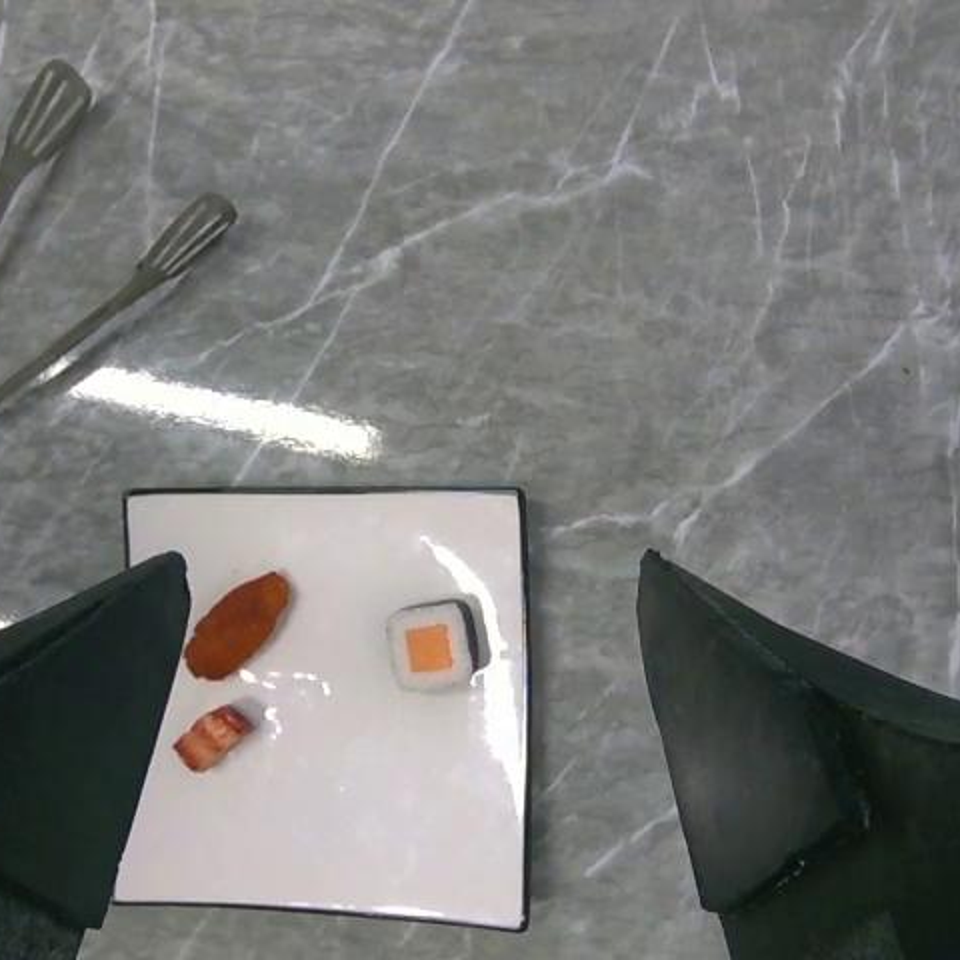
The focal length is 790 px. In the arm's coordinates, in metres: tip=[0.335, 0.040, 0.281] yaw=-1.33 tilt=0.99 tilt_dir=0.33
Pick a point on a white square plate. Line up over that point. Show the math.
White square plate: pixel (373, 799)
Where the gripper would land: (493, 566)
Offset right in the image ≈ -0.062 m
Offset up in the image ≈ -0.119 m
Image right, in the arm's axes = (cos(yaw), sin(yaw)) = (cos(-1.33), sin(-1.33)) = (0.238, -0.971)
Image up, in the arm's axes = (-sin(yaw), cos(yaw)) = (0.971, 0.238)
Move = offset right · image right + offset up · image up = -0.062 · (0.238, -0.971) + (-0.119) · (0.971, 0.238) = (-0.130, 0.032) m
Goal = tip + move = (0.335, 0.040) + (-0.130, 0.032) = (0.205, 0.072) m
Length of the move = √((-0.130)² + 0.032²) = 0.134 m
Lined up already (within 0.02 m)? 0.134 ≥ 0.02, so no
